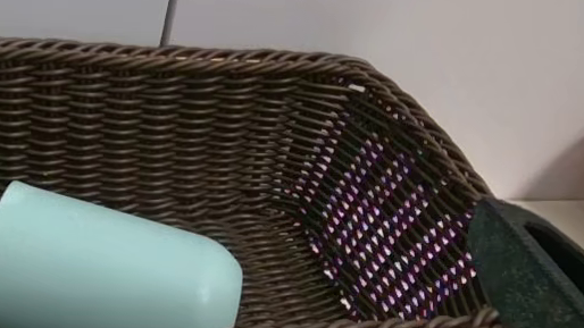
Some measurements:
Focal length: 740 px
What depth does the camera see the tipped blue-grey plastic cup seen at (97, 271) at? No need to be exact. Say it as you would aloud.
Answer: two hundred seventy-five millimetres
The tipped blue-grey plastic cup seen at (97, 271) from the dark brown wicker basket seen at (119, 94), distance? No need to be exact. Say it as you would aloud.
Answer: one hundred twenty-six millimetres
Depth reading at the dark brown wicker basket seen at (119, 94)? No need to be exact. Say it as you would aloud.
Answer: three hundred seventy-three millimetres
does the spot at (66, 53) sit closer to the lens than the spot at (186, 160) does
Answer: yep
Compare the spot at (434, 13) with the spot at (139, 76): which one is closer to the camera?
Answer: the spot at (139, 76)
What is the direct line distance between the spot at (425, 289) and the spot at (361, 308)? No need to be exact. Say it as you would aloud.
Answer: forty-three millimetres
